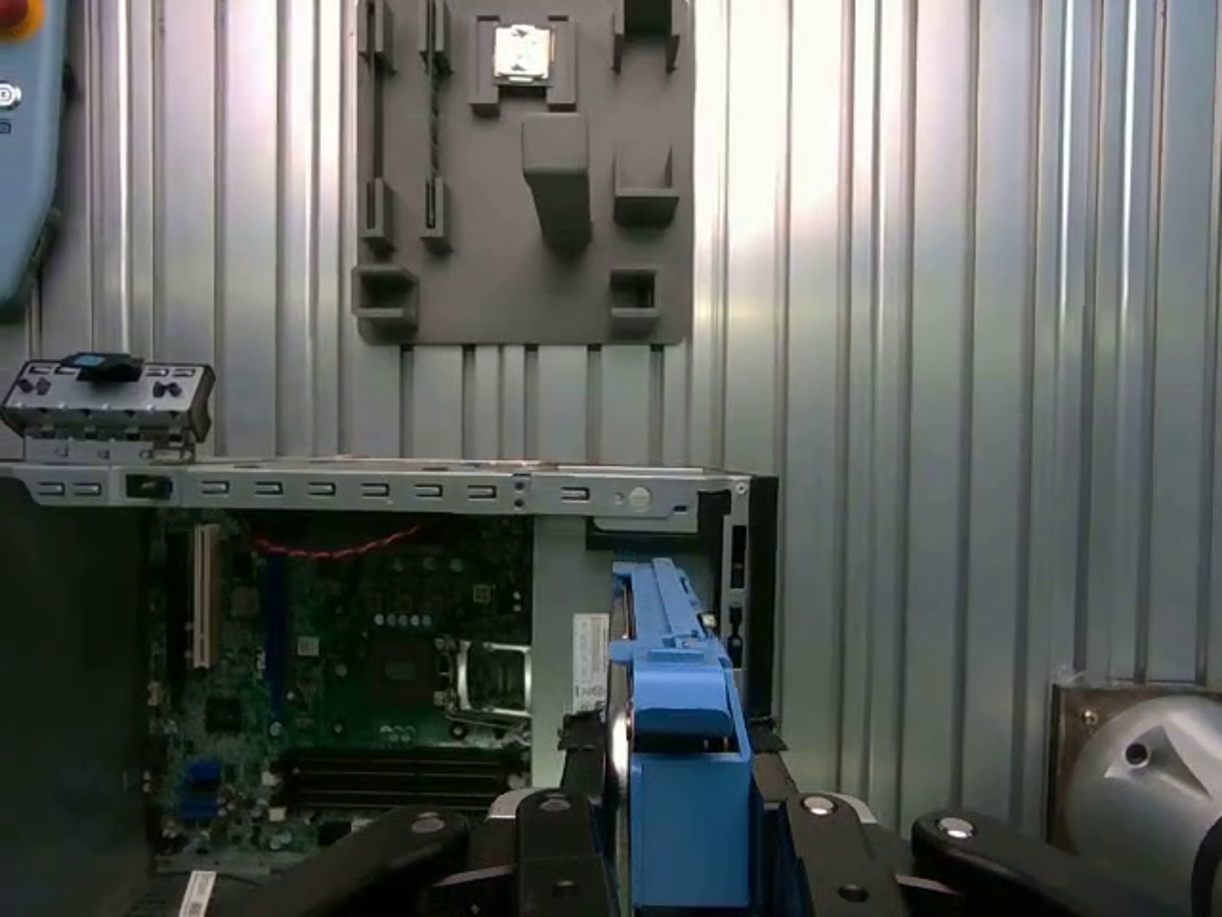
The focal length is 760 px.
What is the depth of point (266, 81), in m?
0.473
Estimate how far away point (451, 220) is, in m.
0.470
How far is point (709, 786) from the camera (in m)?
0.129
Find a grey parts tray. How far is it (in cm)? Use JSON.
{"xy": [524, 125], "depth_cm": 33.3}
